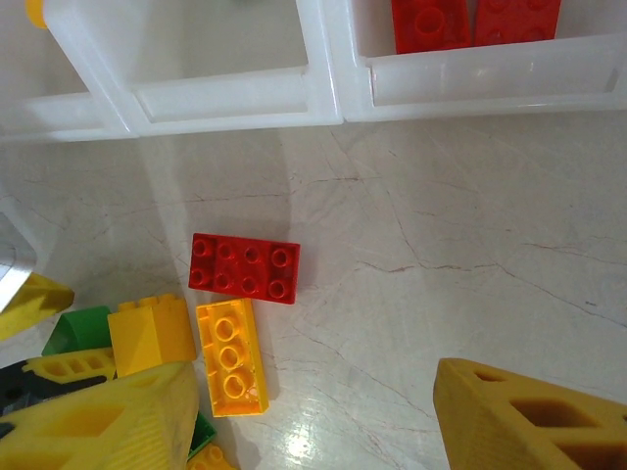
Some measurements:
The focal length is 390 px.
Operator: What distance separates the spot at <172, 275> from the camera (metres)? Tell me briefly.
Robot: Somewhere near 0.243 m.
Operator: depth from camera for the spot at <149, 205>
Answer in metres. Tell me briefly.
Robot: About 0.250 m.
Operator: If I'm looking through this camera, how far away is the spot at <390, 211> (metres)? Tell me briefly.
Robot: The depth is 0.203 m.
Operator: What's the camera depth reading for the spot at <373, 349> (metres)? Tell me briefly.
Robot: Approximately 0.204 m.
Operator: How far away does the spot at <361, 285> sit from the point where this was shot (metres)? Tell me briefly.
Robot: The spot at <361, 285> sits about 0.206 m away.
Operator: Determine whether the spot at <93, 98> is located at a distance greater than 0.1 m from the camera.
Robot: Yes.
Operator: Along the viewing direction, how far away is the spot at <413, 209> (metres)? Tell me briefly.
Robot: It's about 0.199 m away.
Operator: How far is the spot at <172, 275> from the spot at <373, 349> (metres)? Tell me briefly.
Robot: Roughly 0.132 m.
